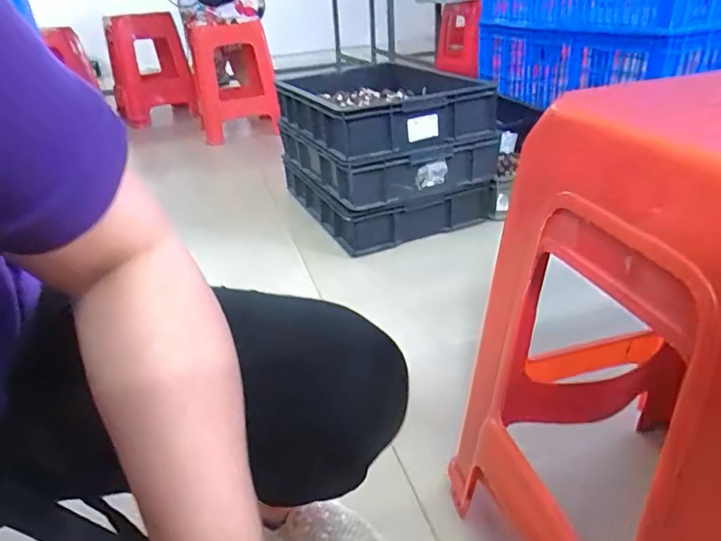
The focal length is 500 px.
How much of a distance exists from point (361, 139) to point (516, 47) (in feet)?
2.759

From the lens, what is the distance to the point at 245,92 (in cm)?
227.1

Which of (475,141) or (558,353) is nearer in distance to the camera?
(558,353)

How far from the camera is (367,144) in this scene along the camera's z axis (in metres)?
1.082

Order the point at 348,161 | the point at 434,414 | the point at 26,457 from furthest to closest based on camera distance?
the point at 348,161 > the point at 434,414 > the point at 26,457

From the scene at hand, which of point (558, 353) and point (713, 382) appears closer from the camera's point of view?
point (713, 382)

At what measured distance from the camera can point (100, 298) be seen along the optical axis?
0.862 feet

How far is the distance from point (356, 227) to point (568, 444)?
656 millimetres

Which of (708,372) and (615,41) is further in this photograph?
(615,41)

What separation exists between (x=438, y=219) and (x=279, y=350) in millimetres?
934

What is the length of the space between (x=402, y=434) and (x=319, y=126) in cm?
71.1

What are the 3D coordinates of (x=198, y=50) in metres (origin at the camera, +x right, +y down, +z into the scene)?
(-0.634, -0.858, 1.969)

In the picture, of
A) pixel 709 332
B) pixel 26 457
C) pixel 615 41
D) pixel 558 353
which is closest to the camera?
pixel 709 332

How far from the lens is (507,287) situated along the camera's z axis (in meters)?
0.549

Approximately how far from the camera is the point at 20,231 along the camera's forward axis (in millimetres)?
217

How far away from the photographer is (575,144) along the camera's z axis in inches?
13.71

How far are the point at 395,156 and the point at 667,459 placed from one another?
2.924ft

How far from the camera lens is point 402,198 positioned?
1.169m

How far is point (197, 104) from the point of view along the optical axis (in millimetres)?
2192

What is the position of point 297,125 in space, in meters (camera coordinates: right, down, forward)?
(-0.160, -0.368, 1.278)

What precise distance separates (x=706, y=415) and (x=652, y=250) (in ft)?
0.303

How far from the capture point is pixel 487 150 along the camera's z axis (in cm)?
119.9

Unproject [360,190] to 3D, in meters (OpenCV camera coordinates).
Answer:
(0.001, -0.180, 1.139)
